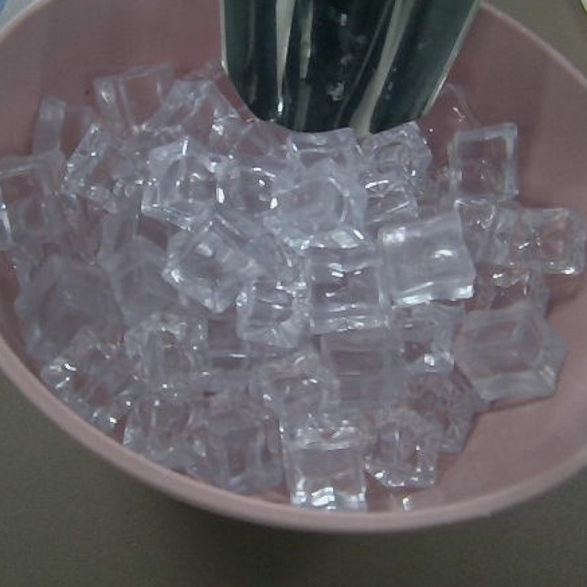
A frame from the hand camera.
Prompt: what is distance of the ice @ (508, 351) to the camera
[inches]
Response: 7.3 inches

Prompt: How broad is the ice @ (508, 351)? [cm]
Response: 3.2 centimeters

